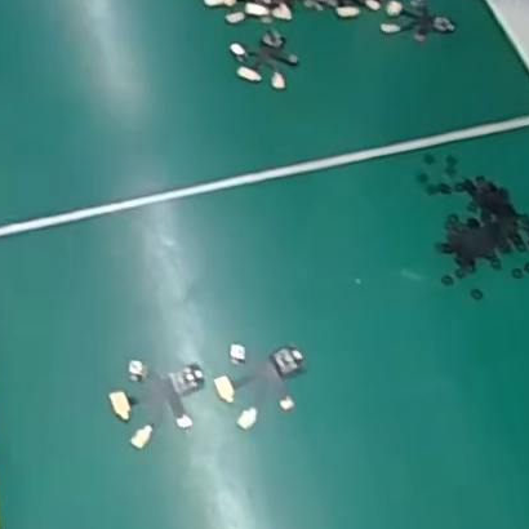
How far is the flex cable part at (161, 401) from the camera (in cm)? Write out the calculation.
Edge pixels: (108, 393), (198, 392)
True span ≈ 3.4 cm
Span in the image = √((198 - 108)² + (393 - 392)²) = 90 px
Focal length ≈ 730 px
Distance = focal length · true span / span in the image = 730 · 3.4 / 90 = 27.6 cm
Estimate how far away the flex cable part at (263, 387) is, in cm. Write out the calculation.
Edge pixels: (216, 376), (296, 376)
True span ≈ 3.1 cm
Span in the image = 296 - 216 = 80 px
Distance = focal length · true span / span in the image = 730 · 3.1 / 80 = 28.3 cm
